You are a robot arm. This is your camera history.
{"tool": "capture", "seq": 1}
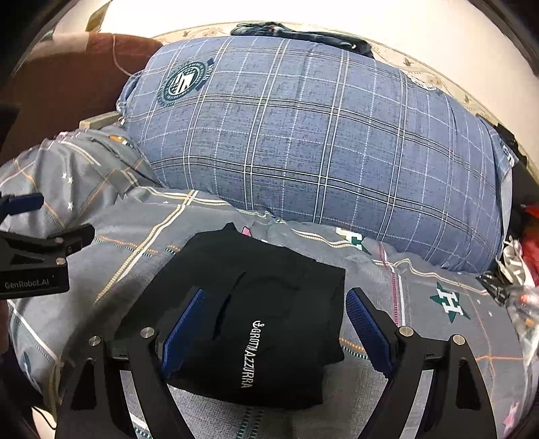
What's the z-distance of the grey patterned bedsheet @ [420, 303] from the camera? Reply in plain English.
As far as I can tell, the grey patterned bedsheet @ [420, 303] is 0.254 meters from the camera.
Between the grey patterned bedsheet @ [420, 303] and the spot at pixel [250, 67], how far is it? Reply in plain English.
The spot at pixel [250, 67] and the grey patterned bedsheet @ [420, 303] sit about 0.586 meters from each other.
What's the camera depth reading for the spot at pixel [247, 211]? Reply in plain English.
Looking through the camera, the spot at pixel [247, 211] is about 0.432 meters away.
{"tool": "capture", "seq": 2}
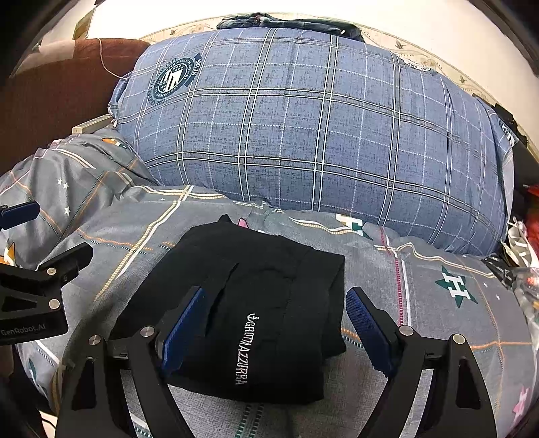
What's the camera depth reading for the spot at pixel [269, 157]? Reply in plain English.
From the lens, the spot at pixel [269, 157] is about 0.402 meters away.
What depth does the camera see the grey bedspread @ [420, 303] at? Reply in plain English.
In camera coordinates, the grey bedspread @ [420, 303] has a depth of 0.222 meters.
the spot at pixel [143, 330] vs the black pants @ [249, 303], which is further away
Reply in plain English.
Comparing the spot at pixel [143, 330] with the black pants @ [249, 303], the object at greater depth is the black pants @ [249, 303].
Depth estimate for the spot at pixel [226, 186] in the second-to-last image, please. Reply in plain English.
From the lens, the spot at pixel [226, 186] in the second-to-last image is about 0.450 meters away.
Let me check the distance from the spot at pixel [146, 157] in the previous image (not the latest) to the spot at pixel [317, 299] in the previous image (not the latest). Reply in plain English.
A straight line from the spot at pixel [146, 157] in the previous image (not the latest) to the spot at pixel [317, 299] in the previous image (not the latest) would be 0.531 meters long.
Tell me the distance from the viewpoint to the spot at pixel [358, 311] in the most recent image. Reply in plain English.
The spot at pixel [358, 311] in the most recent image lies at roughly 0.094 meters from the camera.
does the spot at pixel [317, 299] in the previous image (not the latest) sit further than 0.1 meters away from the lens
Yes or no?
yes
